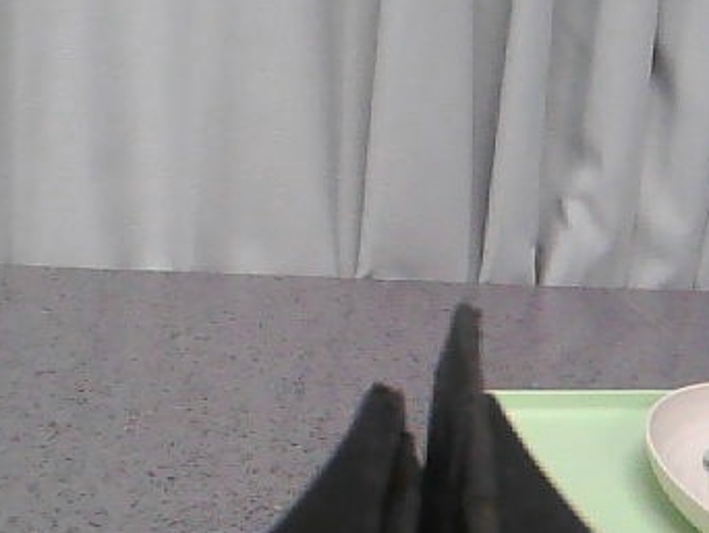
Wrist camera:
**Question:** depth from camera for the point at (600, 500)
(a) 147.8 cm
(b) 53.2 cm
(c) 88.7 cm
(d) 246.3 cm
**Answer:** b

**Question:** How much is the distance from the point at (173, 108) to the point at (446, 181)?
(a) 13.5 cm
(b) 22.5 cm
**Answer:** b

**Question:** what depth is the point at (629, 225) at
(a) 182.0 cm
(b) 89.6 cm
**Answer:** b

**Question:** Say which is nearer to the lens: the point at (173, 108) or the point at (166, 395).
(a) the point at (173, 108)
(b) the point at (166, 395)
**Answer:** b

